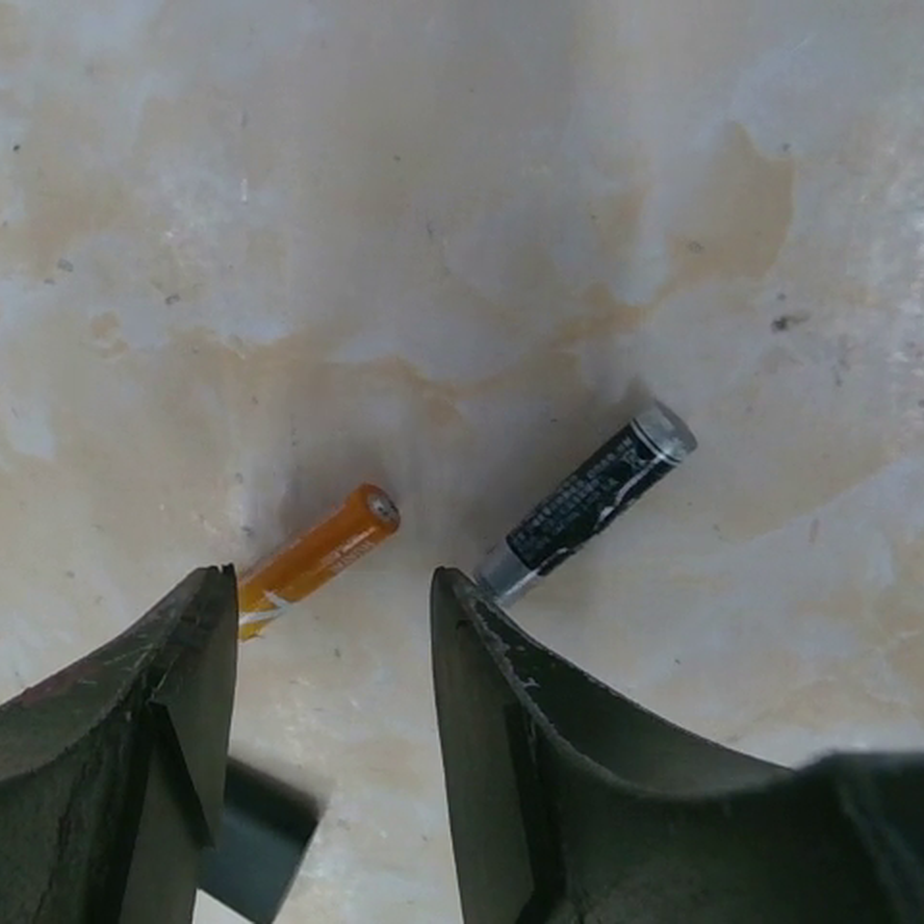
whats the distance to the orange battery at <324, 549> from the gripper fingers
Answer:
approximately 0.6 cm
